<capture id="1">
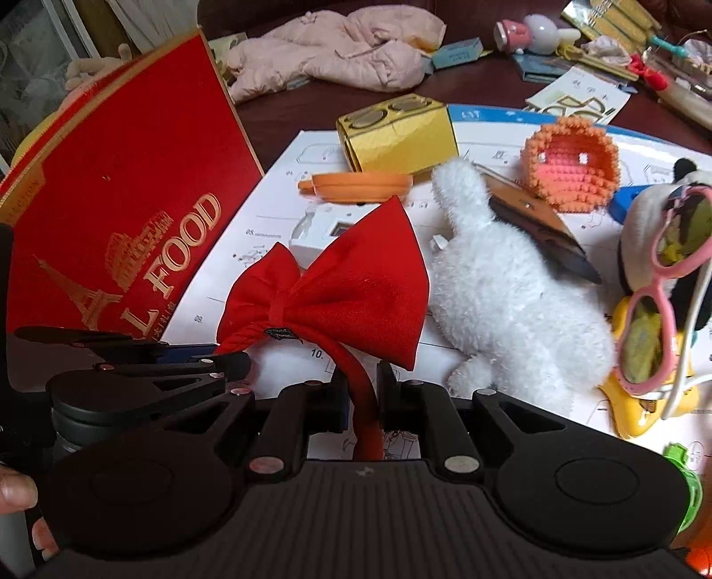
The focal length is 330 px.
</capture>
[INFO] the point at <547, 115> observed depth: 36.2cm.
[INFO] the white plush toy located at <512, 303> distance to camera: 16.1cm.
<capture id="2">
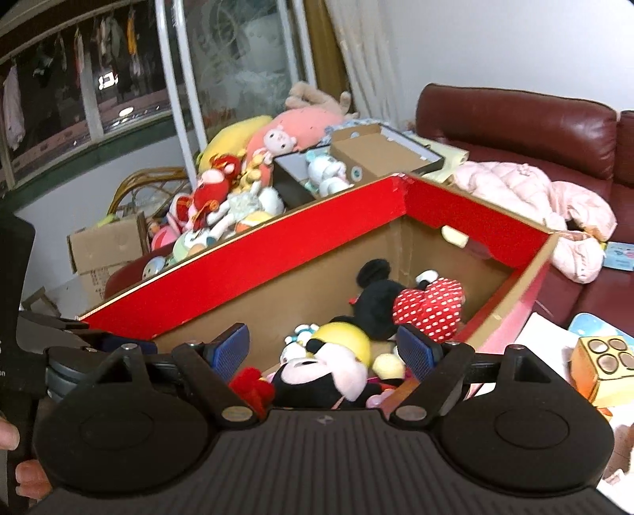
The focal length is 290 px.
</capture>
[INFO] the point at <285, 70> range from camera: 154.5cm.
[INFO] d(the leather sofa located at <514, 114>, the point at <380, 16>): 104.0cm.
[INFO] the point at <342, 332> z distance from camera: 42.3cm.
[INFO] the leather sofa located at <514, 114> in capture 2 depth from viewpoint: 87.3cm.
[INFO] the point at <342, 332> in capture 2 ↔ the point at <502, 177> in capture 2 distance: 77.8cm.
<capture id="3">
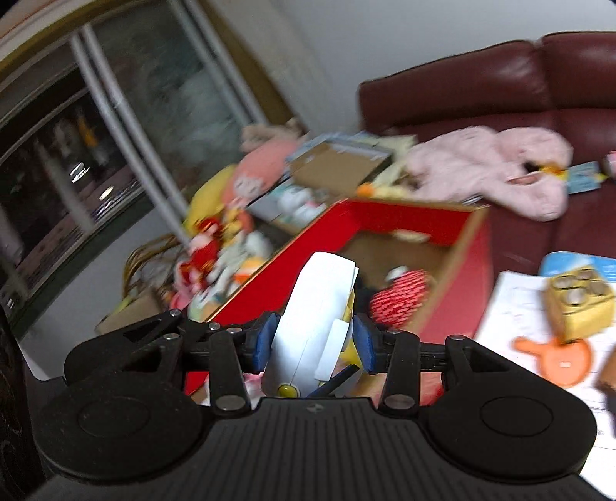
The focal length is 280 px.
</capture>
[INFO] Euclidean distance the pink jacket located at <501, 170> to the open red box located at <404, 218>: 54.7cm.
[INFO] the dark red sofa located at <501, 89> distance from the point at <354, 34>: 89.7cm.
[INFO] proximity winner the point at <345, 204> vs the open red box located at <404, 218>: The open red box located at <404, 218>.
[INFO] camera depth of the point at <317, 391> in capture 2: 28.8cm.
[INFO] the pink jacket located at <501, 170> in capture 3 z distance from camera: 72.7cm.
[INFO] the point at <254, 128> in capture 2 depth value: 118.3cm.
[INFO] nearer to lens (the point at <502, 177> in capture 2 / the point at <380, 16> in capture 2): The point at <502, 177> in capture 2.
